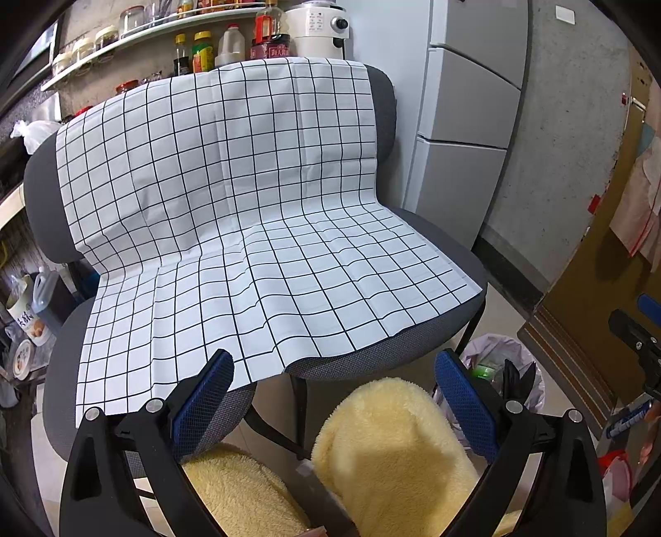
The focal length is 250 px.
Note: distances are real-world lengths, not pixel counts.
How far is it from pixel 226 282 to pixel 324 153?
32.0 cm

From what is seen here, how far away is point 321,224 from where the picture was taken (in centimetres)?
51.3

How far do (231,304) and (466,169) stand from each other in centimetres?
75.9

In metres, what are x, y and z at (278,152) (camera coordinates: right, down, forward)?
(-0.105, -0.249, 0.440)

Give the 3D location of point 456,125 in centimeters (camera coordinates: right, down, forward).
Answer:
(33.2, -42.0, 53.4)

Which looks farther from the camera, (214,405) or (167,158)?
(167,158)

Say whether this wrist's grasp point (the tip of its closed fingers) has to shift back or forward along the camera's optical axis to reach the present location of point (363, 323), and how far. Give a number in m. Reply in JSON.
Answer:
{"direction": "forward", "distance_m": 0.196}

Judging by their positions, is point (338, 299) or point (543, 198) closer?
point (338, 299)

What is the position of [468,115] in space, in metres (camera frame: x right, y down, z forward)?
(0.377, -0.462, 0.521)

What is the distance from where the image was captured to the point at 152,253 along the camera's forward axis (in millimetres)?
420

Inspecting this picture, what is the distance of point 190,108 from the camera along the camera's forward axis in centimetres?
30.9

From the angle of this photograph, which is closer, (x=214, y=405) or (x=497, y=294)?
(x=214, y=405)

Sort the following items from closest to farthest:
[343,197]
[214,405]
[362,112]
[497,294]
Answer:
1. [214,405]
2. [362,112]
3. [343,197]
4. [497,294]

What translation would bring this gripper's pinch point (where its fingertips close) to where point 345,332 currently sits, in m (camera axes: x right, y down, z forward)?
(0.016, 0.029, 0.186)

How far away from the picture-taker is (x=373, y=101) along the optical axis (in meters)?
0.457

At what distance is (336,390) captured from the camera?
719 millimetres

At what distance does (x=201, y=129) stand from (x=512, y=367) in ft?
2.743

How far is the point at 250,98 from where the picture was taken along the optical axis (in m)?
0.359

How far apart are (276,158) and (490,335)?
2.047 feet

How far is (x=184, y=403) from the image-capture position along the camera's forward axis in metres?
0.069

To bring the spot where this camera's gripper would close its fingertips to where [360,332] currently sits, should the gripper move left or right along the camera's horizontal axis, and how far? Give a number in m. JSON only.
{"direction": "right", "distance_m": 0.034}

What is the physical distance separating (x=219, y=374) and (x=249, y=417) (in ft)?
0.714

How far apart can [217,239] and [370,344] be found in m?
0.368

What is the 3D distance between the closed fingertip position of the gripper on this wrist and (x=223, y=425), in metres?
0.198

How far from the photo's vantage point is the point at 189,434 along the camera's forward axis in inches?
2.49

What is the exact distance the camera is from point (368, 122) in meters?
0.476

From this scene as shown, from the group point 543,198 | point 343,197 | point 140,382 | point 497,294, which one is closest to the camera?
point 140,382
